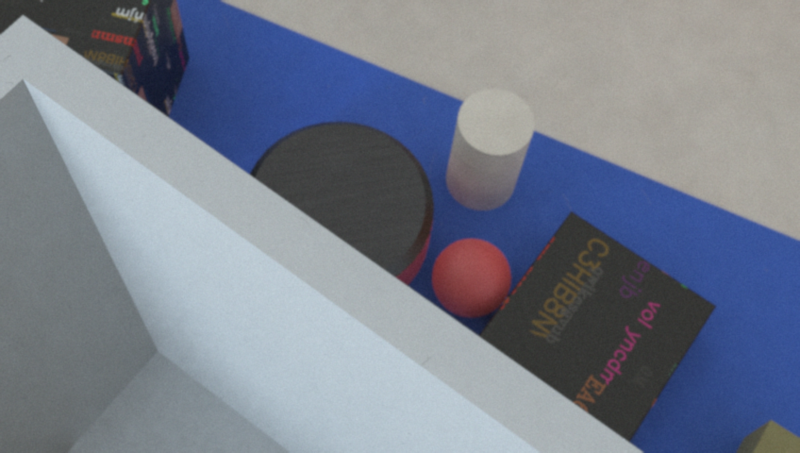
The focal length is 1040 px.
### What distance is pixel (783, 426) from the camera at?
461 millimetres

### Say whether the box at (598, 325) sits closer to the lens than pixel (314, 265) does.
No

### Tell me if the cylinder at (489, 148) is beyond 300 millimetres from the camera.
Yes

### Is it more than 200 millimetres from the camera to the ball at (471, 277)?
Yes

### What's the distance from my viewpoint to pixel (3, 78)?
260 millimetres

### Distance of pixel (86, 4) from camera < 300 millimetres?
No

